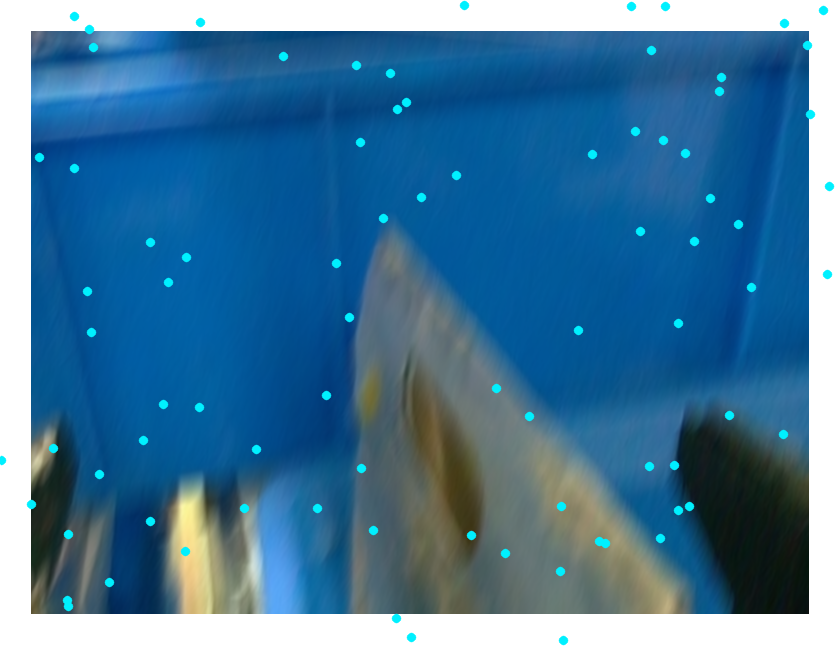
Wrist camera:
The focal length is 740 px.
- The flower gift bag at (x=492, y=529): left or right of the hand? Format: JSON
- {"value": "right"}
